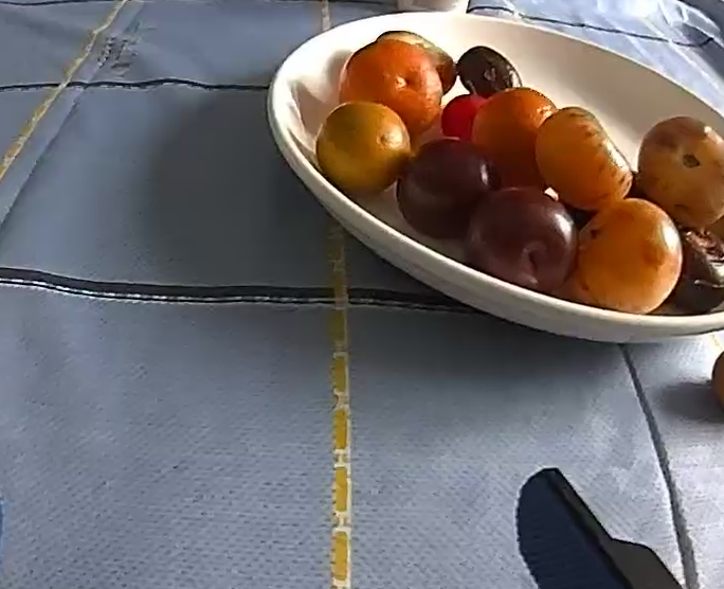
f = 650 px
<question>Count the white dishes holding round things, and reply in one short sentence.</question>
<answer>There is one white dish holding round things.</answer>
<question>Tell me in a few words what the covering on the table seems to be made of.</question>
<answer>Woven fabric or cloth</answer>
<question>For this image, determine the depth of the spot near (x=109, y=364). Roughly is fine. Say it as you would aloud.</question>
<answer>Twenty centimetres</answer>
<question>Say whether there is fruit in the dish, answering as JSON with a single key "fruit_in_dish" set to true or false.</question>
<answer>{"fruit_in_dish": true}</answer>
